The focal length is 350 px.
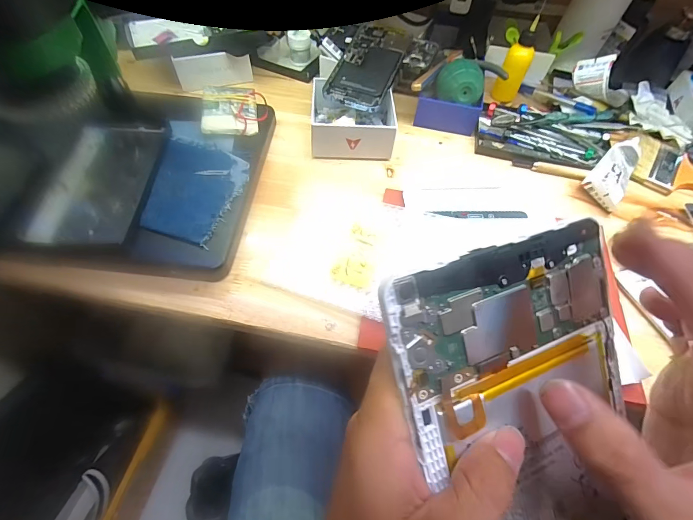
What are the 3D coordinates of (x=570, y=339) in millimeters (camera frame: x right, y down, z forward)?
(110, 39, 171)

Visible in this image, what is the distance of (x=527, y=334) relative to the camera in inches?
6.35

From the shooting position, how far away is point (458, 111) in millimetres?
454

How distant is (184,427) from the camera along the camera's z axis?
79.8cm

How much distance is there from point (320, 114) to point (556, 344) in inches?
15.51

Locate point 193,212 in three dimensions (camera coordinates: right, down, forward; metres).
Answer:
(-0.152, -0.047, 0.347)

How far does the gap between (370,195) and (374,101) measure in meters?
0.12

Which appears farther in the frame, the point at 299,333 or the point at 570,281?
the point at 299,333

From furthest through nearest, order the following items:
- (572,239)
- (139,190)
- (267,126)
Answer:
1. (267,126)
2. (139,190)
3. (572,239)

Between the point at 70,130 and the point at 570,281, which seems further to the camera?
the point at 70,130

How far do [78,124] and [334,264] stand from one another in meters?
0.32

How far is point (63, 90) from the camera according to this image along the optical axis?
24.4cm

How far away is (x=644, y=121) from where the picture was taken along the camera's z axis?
481mm

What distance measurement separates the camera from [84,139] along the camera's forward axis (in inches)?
14.77

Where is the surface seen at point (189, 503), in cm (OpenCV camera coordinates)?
(-35.1, 54.4, 78.2)

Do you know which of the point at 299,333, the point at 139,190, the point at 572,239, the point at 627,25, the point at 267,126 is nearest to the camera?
the point at 572,239

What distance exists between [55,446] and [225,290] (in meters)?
0.70

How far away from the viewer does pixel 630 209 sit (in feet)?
1.36

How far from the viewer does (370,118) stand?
0.46 m

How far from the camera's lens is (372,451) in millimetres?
139

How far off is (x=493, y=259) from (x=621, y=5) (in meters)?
0.55

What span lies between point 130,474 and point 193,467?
0.471 feet
